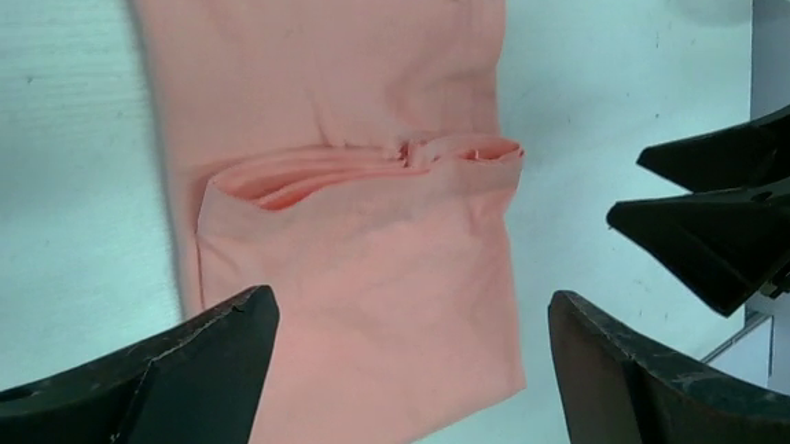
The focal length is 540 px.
Distance the end effector must still advance to come level with the cloth at (324, 39), in centimeters? Answer in a sentence. That'd be 19.6 cm.
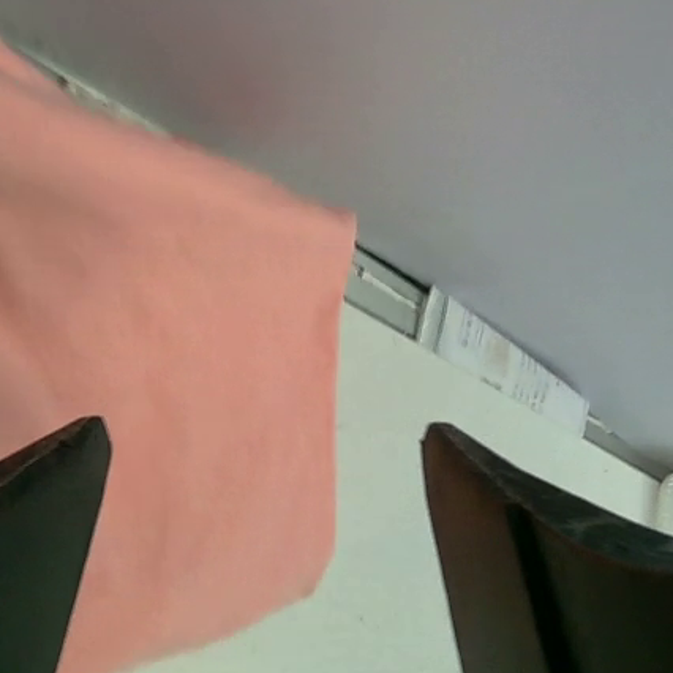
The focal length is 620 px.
Distance the end effector must still advance to come level with the paler pink cloth at (35, 264), in centimeters? Answer in a sentence. That'd be 7.8 cm.
